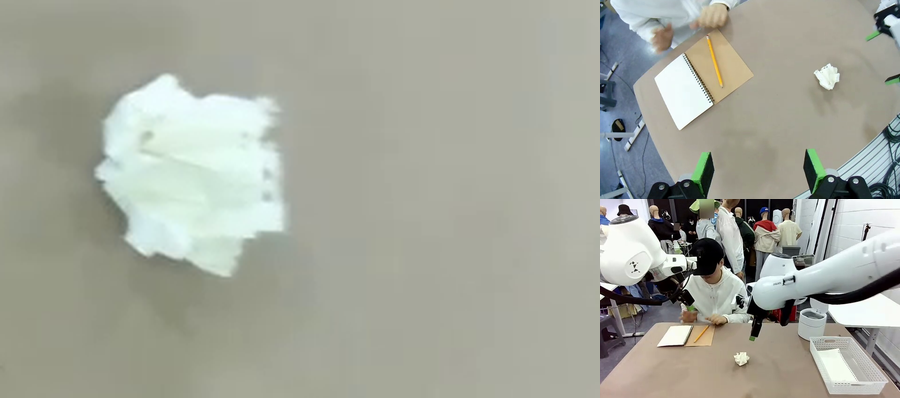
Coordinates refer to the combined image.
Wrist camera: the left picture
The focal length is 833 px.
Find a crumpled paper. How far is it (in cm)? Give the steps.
Pixel: (188, 174)
Opposite edges: (103, 153), (283, 197)
Size in pixels = sqrt((283 - 103)**2 + (197 - 153)**2) = 185 px
Actual size ~ 6.7 cm
Distance from the camera = focal length * actual size / size in pixels = 833 * 6.7 / 185 = 30.2 cm
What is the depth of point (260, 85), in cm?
31.7
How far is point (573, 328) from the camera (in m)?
0.354
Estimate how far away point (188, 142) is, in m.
0.286
